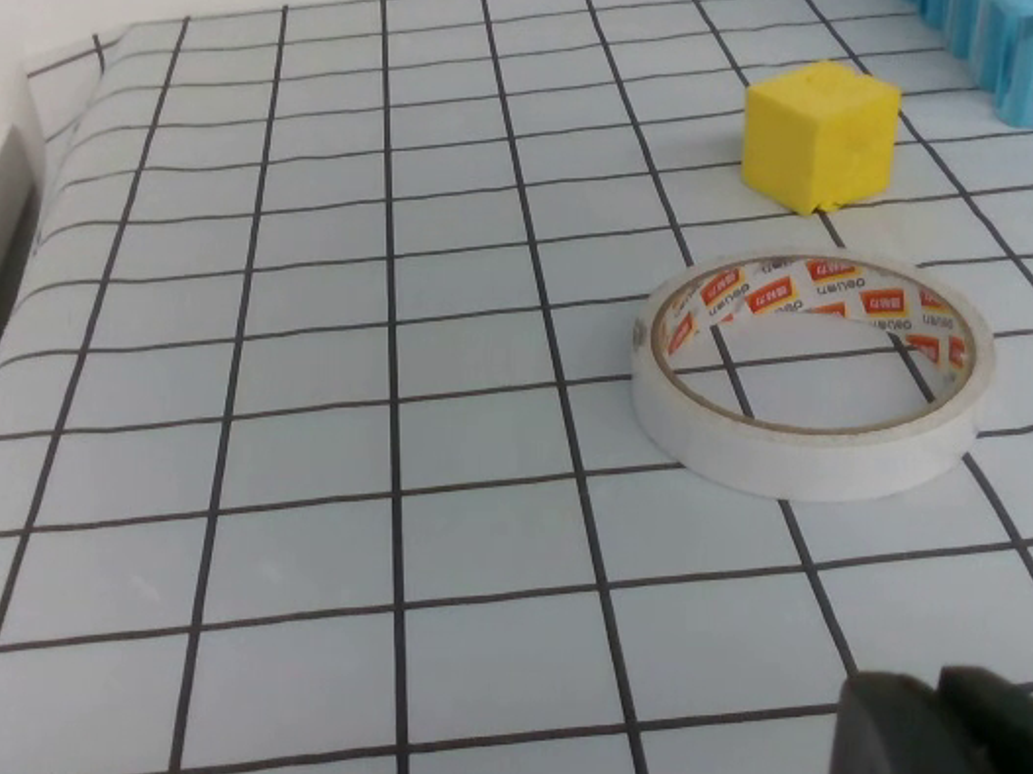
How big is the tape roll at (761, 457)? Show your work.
True span: about 9.0 cm
Edges: (634, 376), (990, 376)
Span in the image = 990 - 634 = 356 px
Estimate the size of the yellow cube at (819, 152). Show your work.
True span: about 5.2 cm
Edges: (817, 209), (824, 62)
Span in the image = sqrt((824 - 817)^2 + (209 - 62)^2) = 147 px
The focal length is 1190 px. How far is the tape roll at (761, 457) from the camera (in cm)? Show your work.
Depth = focal length * true span / span in the image = 1190 * 9.0 / 356 = 30.1 cm
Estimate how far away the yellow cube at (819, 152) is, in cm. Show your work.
Depth = focal length * true span / span in the image = 1190 * 5.2 / 147 = 42.1 cm
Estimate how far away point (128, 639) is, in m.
0.284
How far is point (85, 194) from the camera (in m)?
0.468
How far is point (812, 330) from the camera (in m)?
0.358
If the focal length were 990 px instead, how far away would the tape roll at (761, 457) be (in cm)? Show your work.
Depth = focal length * true span / span in the image = 990 * 9.0 / 356 = 25.0 cm
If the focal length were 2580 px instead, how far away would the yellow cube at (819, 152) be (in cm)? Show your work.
Depth = focal length * true span / span in the image = 2580 * 5.2 / 147 = 91.3 cm
